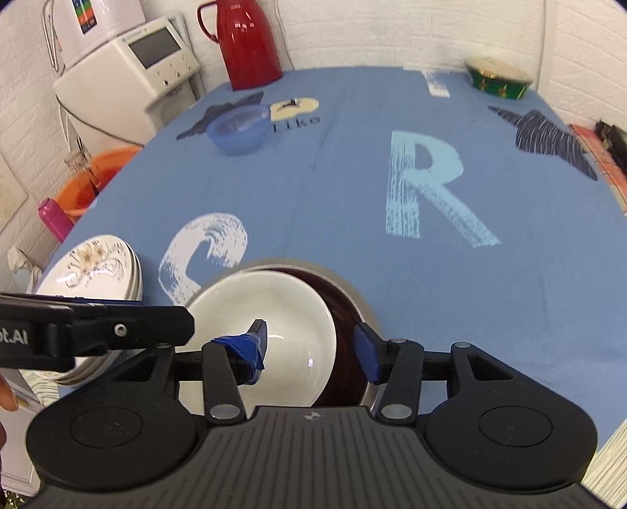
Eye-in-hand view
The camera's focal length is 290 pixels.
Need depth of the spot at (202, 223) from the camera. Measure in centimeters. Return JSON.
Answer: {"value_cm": 32.4}
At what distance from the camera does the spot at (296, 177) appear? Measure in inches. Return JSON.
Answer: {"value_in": 13.7}
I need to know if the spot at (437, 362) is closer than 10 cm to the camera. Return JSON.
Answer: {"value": true}
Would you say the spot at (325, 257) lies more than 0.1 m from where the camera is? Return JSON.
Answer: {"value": true}
